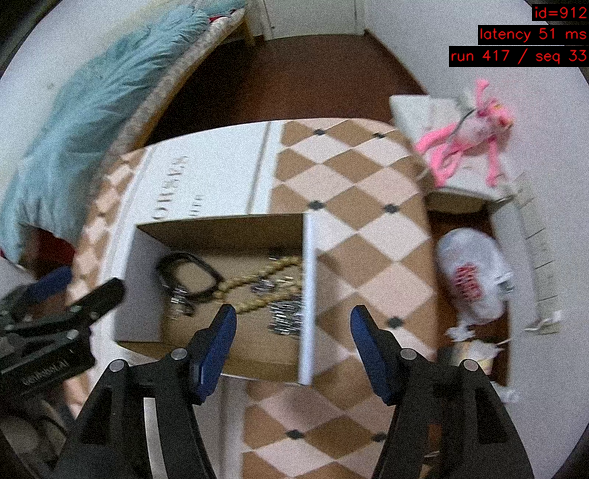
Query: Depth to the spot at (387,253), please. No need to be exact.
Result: The spot at (387,253) is at a depth of 0.22 m.
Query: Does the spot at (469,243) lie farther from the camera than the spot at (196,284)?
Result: Yes
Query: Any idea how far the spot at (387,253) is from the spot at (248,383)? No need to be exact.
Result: A string stretched from the spot at (387,253) to the spot at (248,383) would measure 0.19 m.
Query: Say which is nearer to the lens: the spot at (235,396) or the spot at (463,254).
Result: Of the spot at (235,396) and the spot at (463,254), the camera is closer to the spot at (235,396).
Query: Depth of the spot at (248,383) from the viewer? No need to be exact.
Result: The z-distance from the camera to the spot at (248,383) is 0.19 m.
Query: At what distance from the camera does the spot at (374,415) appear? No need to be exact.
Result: Looking through the camera, the spot at (374,415) is about 0.16 m away.
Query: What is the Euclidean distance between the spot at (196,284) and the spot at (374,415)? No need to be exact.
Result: In the real scene, the spot at (196,284) and the spot at (374,415) are separated by 0.23 m, point to point.
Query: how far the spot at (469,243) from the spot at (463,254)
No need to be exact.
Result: The real-world distance between the spot at (469,243) and the spot at (463,254) is approximately 0.05 m.
